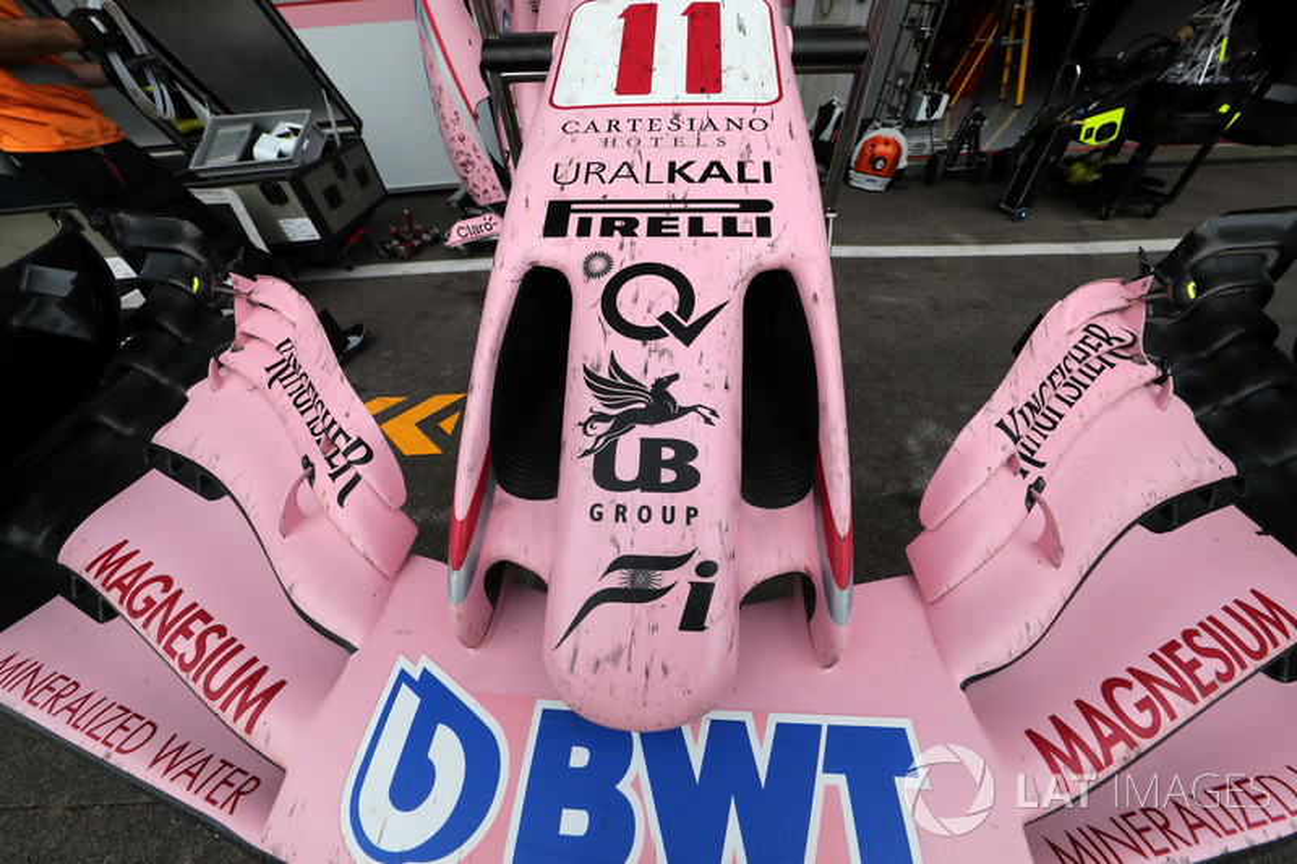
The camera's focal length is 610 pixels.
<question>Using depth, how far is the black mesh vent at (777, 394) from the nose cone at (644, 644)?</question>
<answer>34.2 centimeters</answer>
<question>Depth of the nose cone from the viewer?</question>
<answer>44.8 centimeters</answer>
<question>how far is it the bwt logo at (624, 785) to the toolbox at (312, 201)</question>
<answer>149.9 centimeters</answer>
